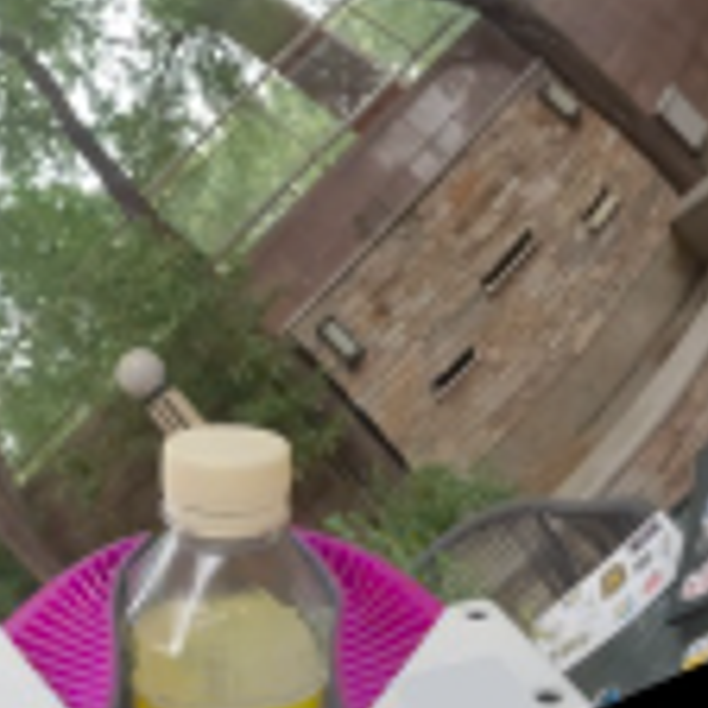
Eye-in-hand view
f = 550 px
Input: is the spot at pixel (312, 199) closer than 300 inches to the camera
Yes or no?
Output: Yes
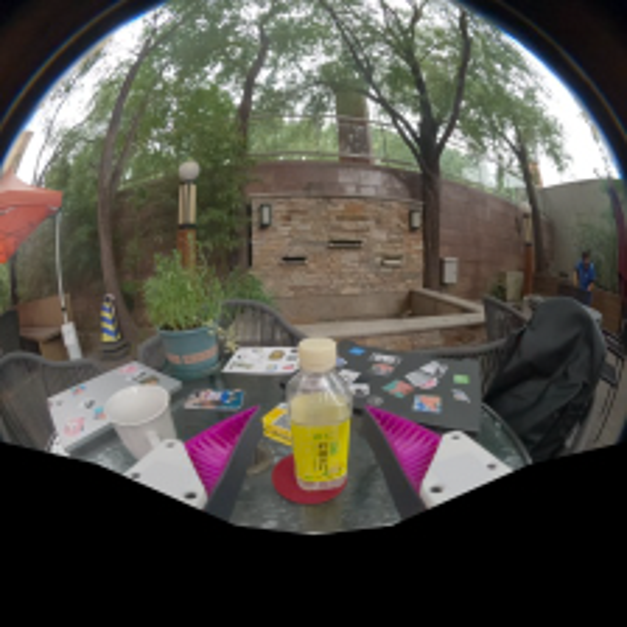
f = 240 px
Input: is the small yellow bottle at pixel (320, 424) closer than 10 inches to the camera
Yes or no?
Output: Yes
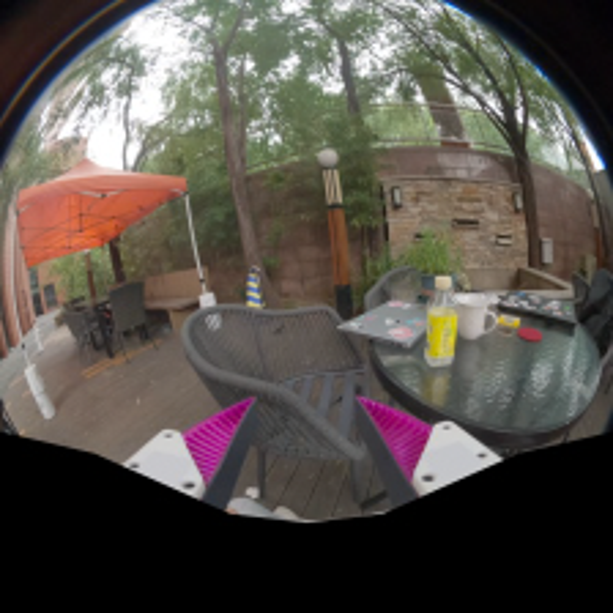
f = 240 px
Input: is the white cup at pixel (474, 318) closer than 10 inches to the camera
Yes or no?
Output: No
